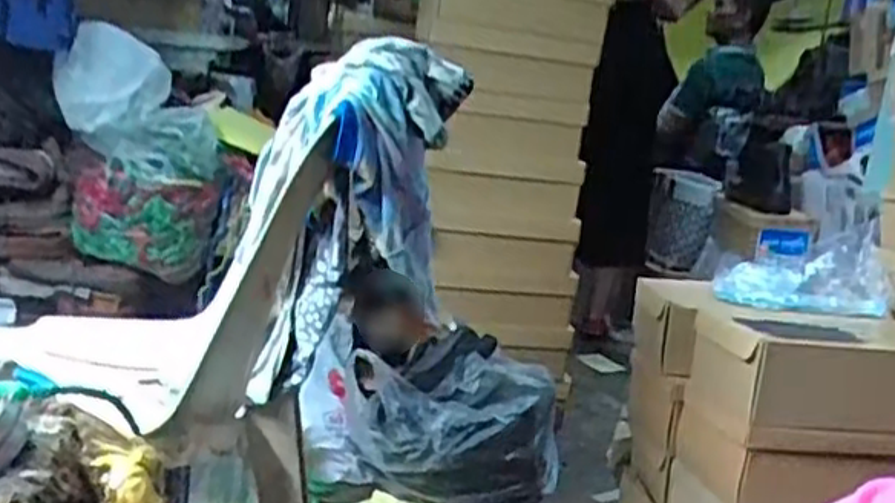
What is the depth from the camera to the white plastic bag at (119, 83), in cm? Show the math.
Edges: (51, 77), (171, 76)
Real size parallel to the image plane ≈ 21.8 cm
Size in the image = √((171 − 51)² + (77 − 76)²) = 120 px
Focal length ≈ 910 px
Distance = focal length × real size ÷ size in the image = 910 × 21.8 ÷ 120 = 165.3 cm
